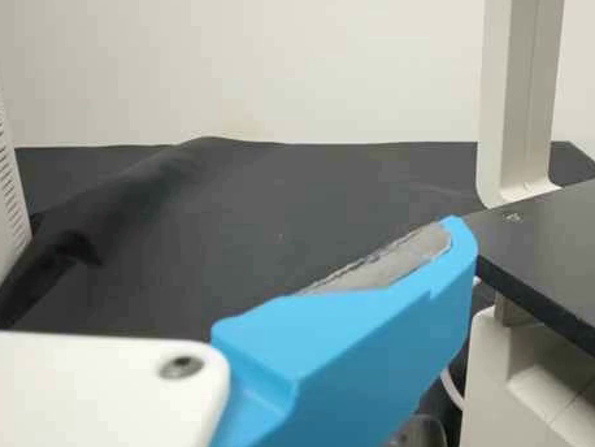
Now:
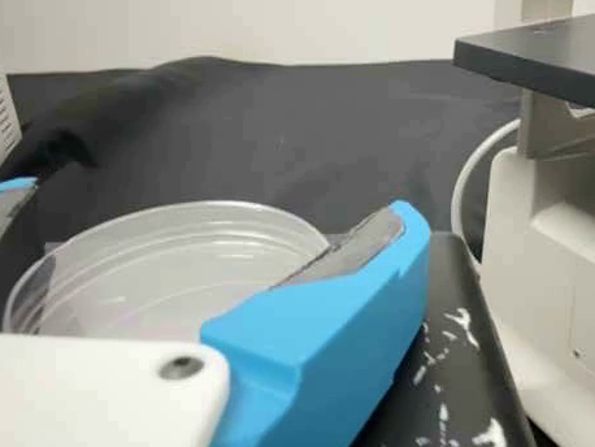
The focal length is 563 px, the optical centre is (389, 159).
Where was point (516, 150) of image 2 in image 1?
[493, 313]
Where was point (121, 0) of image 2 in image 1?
[133, 81]
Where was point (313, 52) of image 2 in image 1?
[315, 133]
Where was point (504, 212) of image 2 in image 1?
[484, 368]
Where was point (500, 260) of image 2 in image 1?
[480, 416]
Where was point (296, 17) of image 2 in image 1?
[300, 100]
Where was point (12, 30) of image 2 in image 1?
[25, 107]
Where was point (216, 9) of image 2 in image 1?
[223, 92]
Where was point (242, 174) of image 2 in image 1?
[240, 276]
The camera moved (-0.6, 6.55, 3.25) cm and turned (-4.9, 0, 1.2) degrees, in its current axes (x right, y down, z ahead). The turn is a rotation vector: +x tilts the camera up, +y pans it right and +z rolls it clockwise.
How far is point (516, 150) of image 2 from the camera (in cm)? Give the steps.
Same point in image 1: (493, 313)
Lens distortion: small
Without the rotation = (493, 313) rotated by (4.9, 0, -1.2) degrees = (494, 260)
Parallax in y = 260 - 150 = 110 px
Pixels from centre = 260 - 159 = 101 px
Depth = (focal length * move down - pixels from centre * move ahead) / parallax = (563 * 6.55 - 101 * 3.25) / 110 = (3687.65 - 328.25) / 110 = 3359.4 / 110 = 30.5 cm
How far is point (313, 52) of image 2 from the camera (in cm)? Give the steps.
Same point in image 1: (315, 133)
Lens distortion: small
Without the rotation = (315, 133) rotated by (4.9, 0, -1.2) degrees = (313, 86)
Parallax in y = 86 - 52 = 34 px
Pixels from centre = 86 - 159 = -73 px
Depth = (focal length * move down - pixels from centre * move ahead) / parallax = (563 * 6.55 - (-73) * 3.25) / 34 = (3687.65 - (-237.25)) / 34 = 3924.9 / 34 = 115.4 cm
